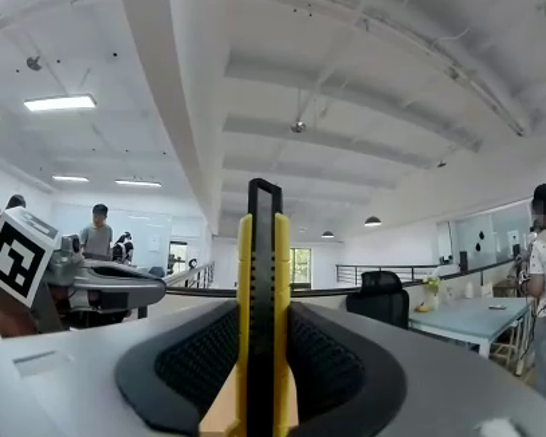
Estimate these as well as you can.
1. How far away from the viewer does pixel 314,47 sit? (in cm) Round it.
204 cm
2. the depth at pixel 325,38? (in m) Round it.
1.89 m
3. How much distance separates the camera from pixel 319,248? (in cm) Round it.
696 cm
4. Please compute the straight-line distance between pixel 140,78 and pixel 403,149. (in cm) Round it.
558 cm
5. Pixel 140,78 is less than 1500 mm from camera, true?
No
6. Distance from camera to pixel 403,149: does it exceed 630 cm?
No
